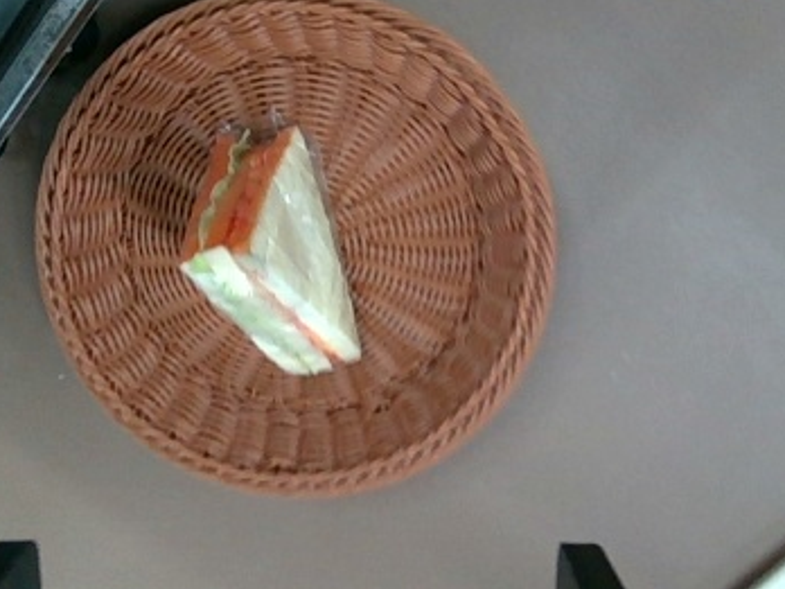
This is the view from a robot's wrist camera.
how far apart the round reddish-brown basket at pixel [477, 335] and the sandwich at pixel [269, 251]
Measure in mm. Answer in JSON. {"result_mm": 156}
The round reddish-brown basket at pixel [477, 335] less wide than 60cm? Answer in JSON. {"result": true}
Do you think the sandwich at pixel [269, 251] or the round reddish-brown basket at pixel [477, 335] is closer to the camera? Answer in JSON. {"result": "sandwich"}
